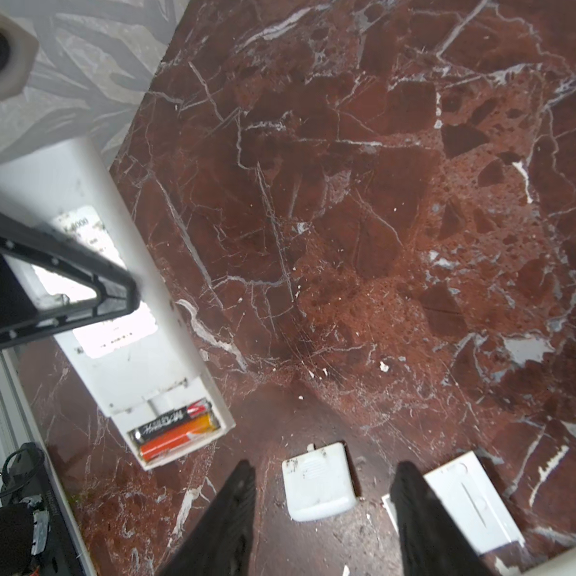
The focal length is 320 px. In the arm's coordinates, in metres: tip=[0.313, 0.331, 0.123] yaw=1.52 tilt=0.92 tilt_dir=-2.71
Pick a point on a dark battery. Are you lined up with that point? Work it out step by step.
Dark battery: pixel (174, 418)
Going straight down, the gripper lands at: (417, 438)
Offset right in the picture ≈ -0.105 m
Offset up in the picture ≈ 0.012 m
Picture right, in the arm's axes = (cos(yaw), sin(yaw)) = (cos(1.52), sin(1.52)) = (0.051, 0.999)
Picture up, in the arm's axes = (-sin(yaw), cos(yaw)) = (-0.999, 0.051)
Move = offset right × picture right + offset up × picture up = -0.105 × (0.051, 0.999) + 0.012 × (-0.999, 0.051) = (-0.017, -0.104) m
Target = tip + move = (0.313, 0.331) + (-0.017, -0.104) = (0.296, 0.227) m
Length of the move = √((-0.017)² + (-0.104)²) = 0.105 m
Lined up (within 0.02 m)? 0.105 ≥ 0.02, so no
